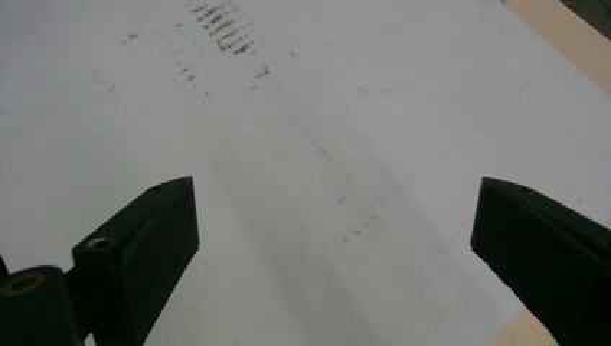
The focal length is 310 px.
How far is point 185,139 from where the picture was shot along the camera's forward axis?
0.851 feet

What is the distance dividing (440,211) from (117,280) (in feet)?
0.786

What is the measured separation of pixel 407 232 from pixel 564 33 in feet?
0.941

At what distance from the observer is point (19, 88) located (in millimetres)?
267

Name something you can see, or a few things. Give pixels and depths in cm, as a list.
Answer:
- white sheet [303,144]: 26.4 cm

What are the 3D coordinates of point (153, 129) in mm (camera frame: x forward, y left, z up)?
(261, 127, 36)

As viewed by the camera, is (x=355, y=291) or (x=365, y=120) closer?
(x=355, y=291)

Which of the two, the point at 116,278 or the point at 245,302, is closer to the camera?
the point at 116,278

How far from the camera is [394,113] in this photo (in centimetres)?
28.0

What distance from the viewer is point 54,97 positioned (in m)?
0.266

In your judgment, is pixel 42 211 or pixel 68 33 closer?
pixel 42 211

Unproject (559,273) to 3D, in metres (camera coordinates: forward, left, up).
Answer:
(0.068, -0.056, -0.022)

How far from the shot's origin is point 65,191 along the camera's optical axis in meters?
0.239

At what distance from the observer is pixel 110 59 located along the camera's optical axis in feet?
0.924

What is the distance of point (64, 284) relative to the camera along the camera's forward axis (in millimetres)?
58

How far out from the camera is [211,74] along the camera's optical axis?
28.2 cm

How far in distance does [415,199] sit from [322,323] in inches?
4.70

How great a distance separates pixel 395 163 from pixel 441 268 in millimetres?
89
